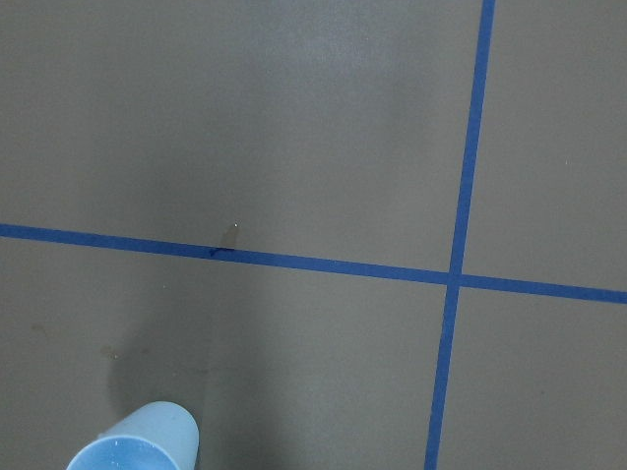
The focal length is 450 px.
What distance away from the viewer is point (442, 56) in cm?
35.0

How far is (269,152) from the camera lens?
34.8cm

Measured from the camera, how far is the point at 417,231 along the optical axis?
35.4 cm

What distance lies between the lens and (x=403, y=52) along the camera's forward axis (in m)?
0.349

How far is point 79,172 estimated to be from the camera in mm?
343

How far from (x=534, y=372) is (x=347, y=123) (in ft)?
0.809

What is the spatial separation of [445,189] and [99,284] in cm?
27.6

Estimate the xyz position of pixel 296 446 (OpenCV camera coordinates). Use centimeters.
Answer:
(-1.3, 16.6, 35.6)

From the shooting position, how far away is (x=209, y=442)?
35.4cm

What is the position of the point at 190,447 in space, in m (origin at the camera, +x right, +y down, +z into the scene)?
(-0.086, 0.149, 0.318)

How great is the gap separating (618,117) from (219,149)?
12.34 inches

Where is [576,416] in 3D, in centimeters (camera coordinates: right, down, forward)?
(21.1, 14.6, 36.4)

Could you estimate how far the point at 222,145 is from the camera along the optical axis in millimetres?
346

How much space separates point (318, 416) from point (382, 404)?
0.168ft

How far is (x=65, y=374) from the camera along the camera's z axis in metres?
0.348

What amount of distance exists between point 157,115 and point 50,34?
0.100 metres

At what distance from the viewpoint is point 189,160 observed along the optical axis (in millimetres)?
346

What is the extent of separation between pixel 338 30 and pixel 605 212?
254 mm
